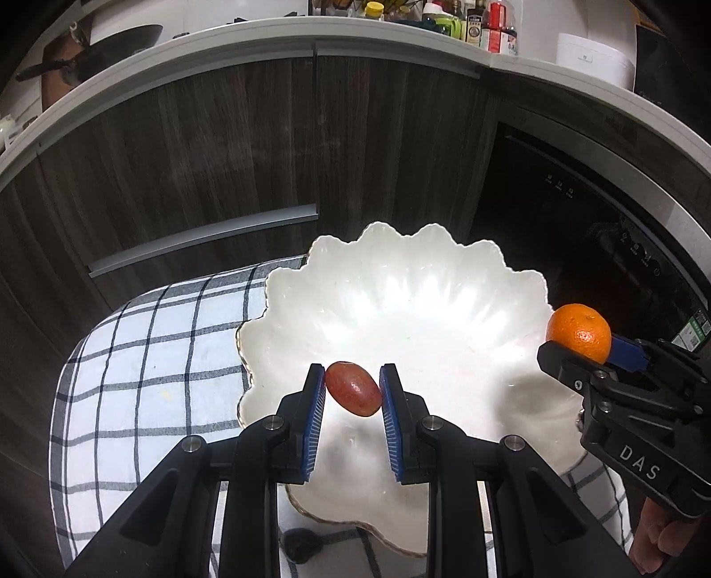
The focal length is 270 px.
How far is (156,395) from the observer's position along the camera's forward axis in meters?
0.204

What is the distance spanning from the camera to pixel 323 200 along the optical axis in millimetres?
546

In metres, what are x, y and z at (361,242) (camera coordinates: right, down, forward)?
(0.010, -0.061, 0.275)

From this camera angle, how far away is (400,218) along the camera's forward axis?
2.110 feet

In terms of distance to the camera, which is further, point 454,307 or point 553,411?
point 454,307

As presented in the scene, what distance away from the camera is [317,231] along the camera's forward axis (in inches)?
23.33

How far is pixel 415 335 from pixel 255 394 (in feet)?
0.533

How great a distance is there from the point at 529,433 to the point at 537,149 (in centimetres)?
51.3

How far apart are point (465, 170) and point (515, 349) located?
0.526 m

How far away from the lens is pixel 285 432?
72 mm

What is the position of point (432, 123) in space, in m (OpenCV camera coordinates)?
(0.170, -0.381, 0.472)

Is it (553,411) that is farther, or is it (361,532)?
(553,411)

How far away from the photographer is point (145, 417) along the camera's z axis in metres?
0.186

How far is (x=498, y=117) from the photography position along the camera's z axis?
1.443ft

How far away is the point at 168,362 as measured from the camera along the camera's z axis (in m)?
0.229

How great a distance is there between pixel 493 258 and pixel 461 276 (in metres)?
0.040

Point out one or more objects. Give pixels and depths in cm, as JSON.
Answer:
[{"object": "red fruit", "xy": [354, 388], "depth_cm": 11.2}]

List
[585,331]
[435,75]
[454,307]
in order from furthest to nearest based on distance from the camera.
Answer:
[435,75]
[454,307]
[585,331]
